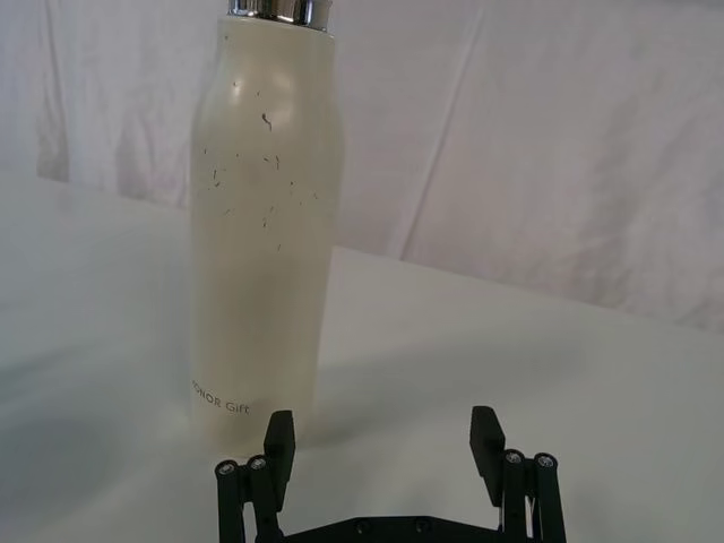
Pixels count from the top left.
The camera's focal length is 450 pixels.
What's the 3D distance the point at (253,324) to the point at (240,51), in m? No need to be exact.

roughly 0.11 metres

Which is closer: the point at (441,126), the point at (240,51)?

the point at (240,51)

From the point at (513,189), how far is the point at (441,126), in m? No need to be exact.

roughly 0.11 metres

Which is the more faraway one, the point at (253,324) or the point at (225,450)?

the point at (225,450)

